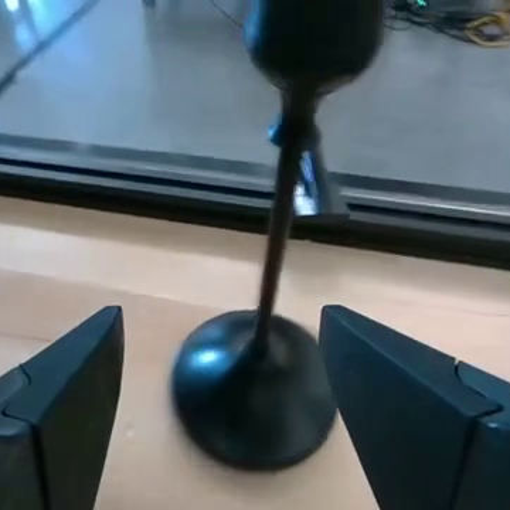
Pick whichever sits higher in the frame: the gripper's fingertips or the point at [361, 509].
the gripper's fingertips

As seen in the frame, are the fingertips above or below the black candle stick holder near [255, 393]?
above

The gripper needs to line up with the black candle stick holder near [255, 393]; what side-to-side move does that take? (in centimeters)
right by 1.5

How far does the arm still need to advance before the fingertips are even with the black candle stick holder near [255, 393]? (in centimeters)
5.3

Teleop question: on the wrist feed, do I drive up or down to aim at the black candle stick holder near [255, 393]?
down

